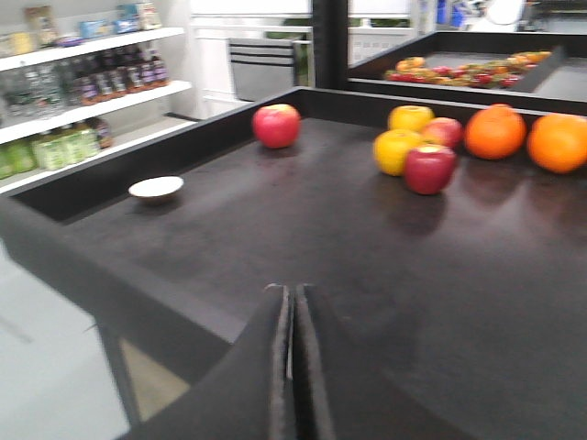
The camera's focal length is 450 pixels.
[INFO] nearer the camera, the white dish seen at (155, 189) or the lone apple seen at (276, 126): the white dish
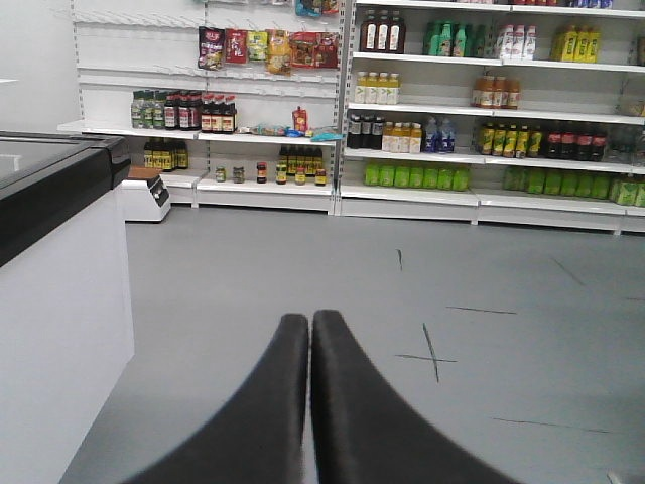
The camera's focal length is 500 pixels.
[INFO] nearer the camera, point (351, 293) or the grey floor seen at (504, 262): point (351, 293)
